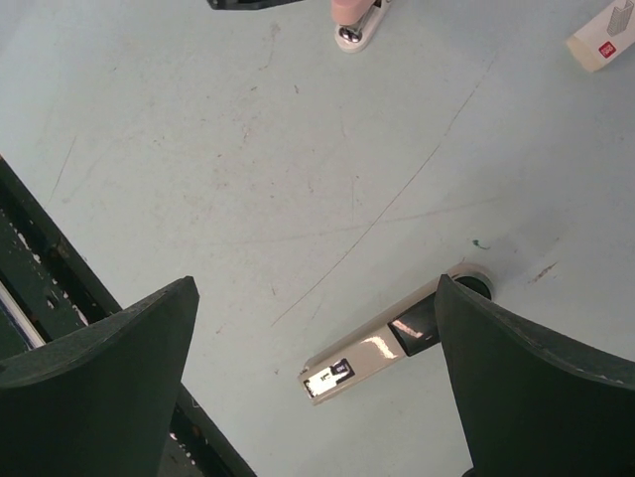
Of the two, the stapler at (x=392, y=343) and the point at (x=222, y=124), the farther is the point at (x=222, y=124).
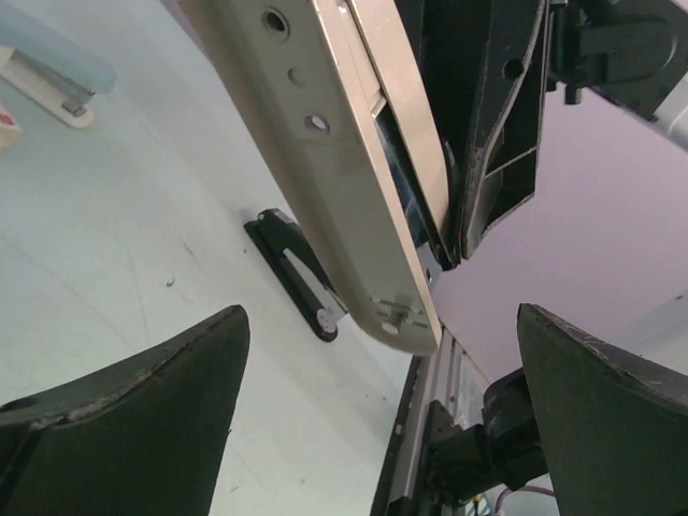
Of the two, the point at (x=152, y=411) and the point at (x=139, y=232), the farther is the point at (x=139, y=232).
